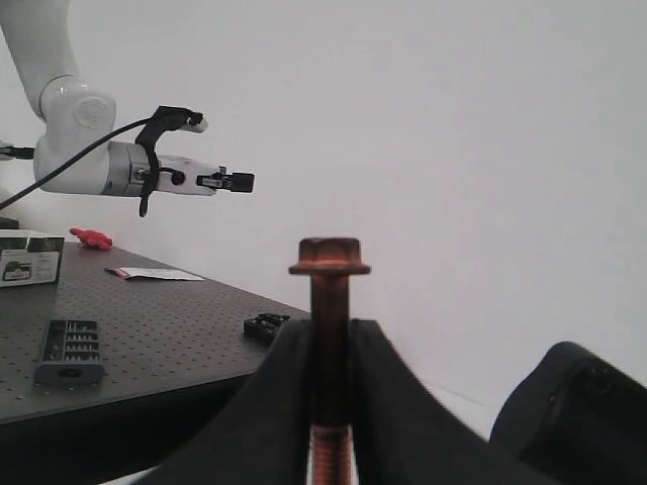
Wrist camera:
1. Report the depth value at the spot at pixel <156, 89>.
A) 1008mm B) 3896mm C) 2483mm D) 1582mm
D) 1582mm
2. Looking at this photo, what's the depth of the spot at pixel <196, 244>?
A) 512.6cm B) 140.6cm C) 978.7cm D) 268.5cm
B) 140.6cm
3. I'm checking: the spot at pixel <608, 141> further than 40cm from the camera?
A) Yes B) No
A) Yes
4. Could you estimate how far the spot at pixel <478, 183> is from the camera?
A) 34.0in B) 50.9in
A) 34.0in
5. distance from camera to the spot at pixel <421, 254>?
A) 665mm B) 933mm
B) 933mm
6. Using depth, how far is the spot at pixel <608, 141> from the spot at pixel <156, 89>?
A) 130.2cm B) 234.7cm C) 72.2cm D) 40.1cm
A) 130.2cm
